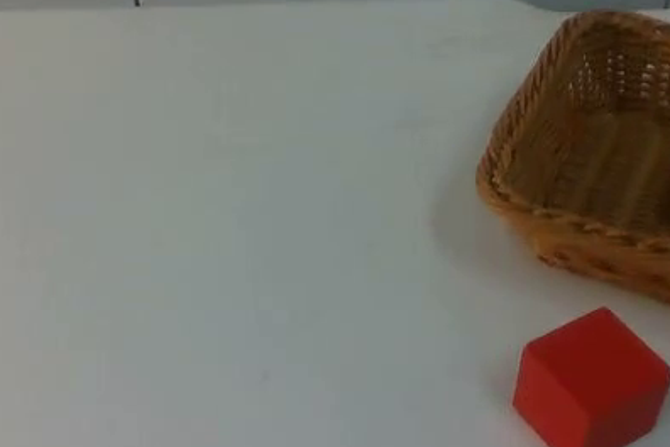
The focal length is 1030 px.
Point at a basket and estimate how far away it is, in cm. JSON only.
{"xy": [543, 220], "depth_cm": 52.6}
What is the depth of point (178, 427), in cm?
50.6
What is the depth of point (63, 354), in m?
0.54
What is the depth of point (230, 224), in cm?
60.9
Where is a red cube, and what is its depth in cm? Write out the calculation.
Position in the image: (593, 388)
Edge pixels: (536, 435), (640, 340)
Size in pixels = sqrt((640 - 536)**2 + (435 - 340)**2) = 141 px
True size ~ 6.6 cm
Distance = focal length * true size / size in pixels = 1030 * 6.6 / 141 = 48.2 cm
